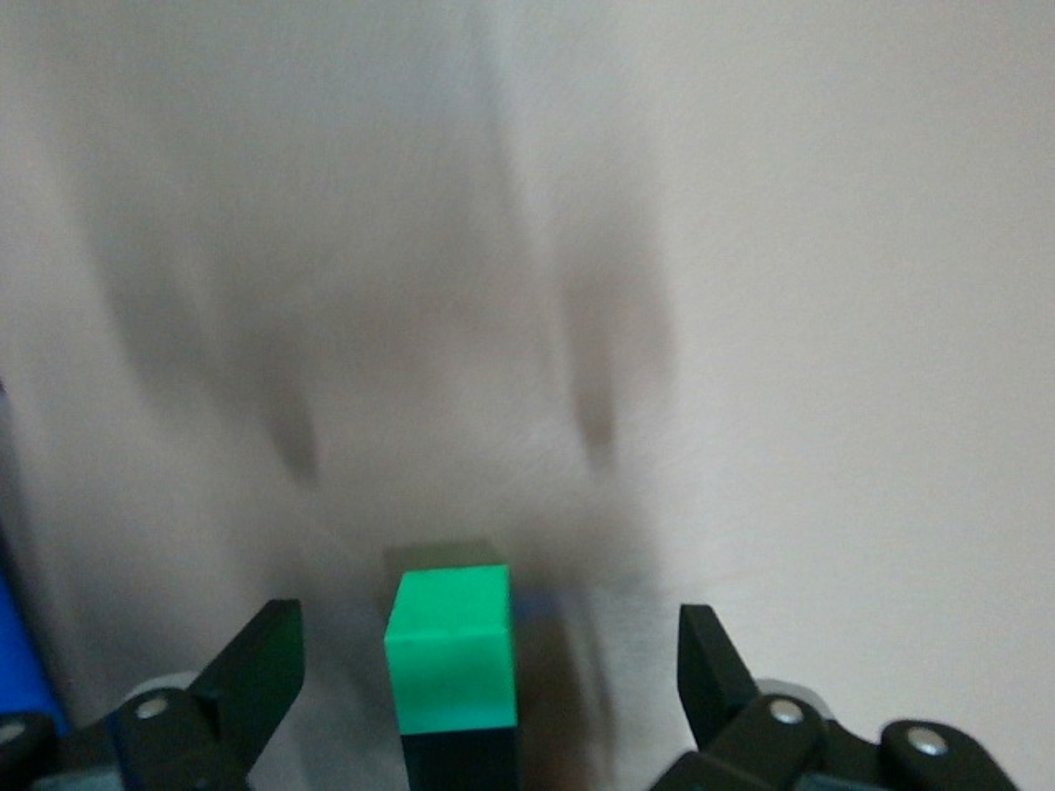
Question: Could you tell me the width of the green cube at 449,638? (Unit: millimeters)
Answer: 31 mm

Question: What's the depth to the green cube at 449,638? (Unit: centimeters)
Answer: 15.9 cm

